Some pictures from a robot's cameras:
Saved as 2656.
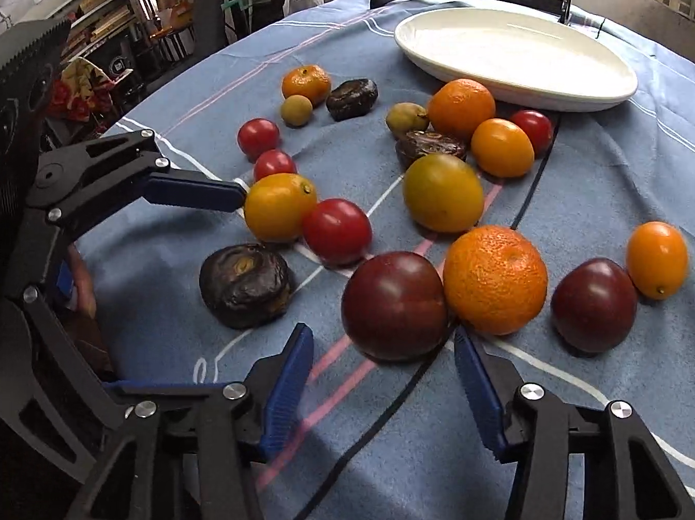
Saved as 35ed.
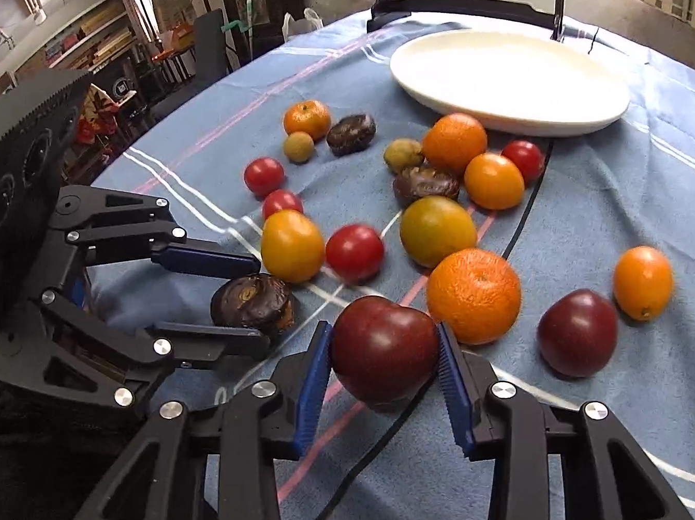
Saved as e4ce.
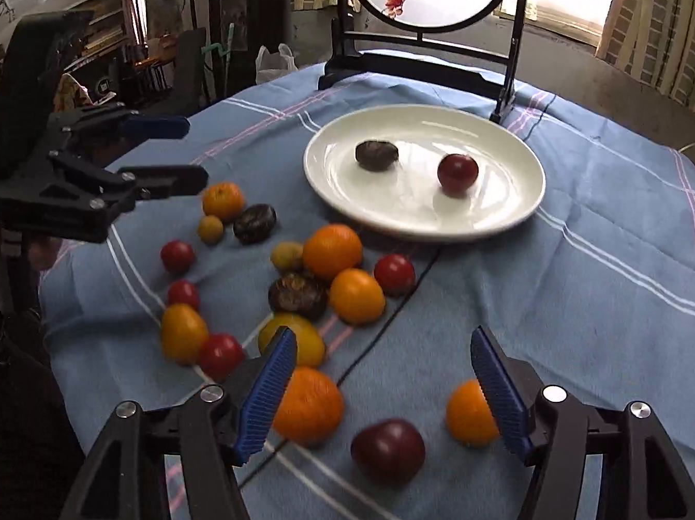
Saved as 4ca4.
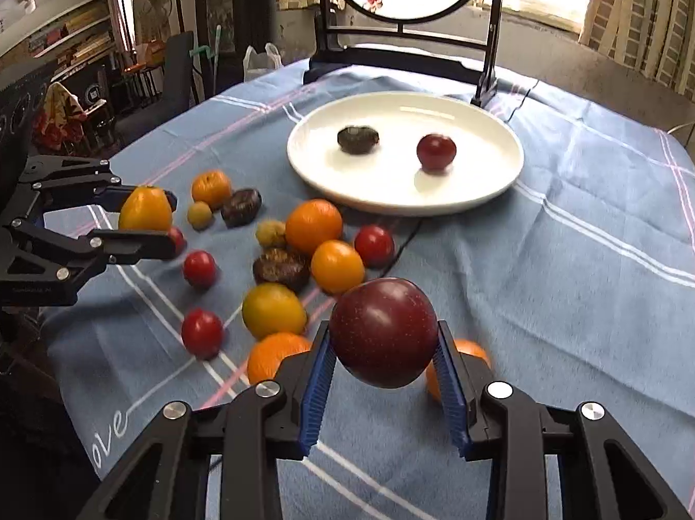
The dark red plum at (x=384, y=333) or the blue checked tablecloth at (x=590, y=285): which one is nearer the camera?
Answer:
Looks like the dark red plum.
